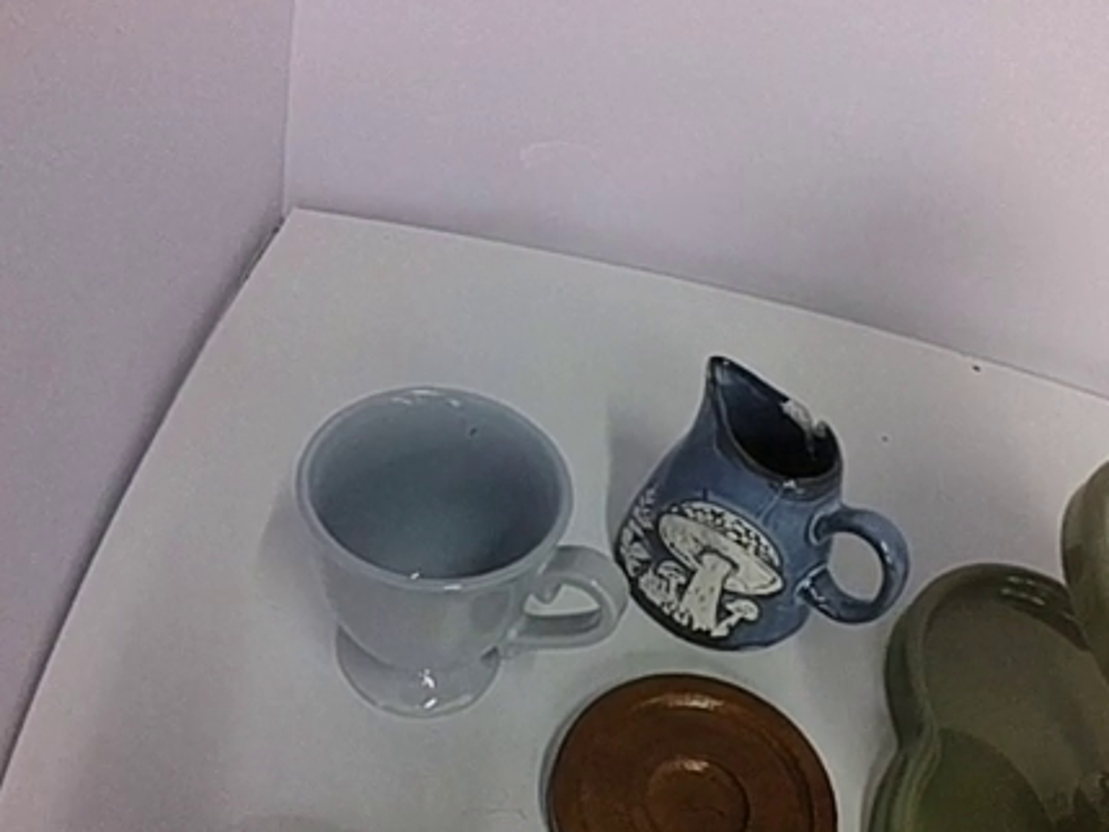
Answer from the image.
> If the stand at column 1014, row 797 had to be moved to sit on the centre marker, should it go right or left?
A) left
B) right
A
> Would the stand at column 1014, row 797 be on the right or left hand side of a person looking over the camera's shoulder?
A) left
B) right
B
